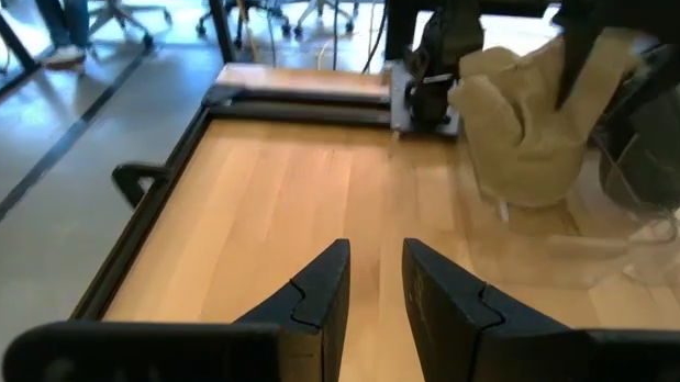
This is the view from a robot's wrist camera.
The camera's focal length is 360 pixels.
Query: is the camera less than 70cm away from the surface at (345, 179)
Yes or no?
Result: Yes.
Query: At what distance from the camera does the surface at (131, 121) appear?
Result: 200cm.
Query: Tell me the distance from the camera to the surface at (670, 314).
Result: 38cm.
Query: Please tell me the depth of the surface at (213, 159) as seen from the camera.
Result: 54cm.
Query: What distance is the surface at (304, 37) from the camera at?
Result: 261cm.
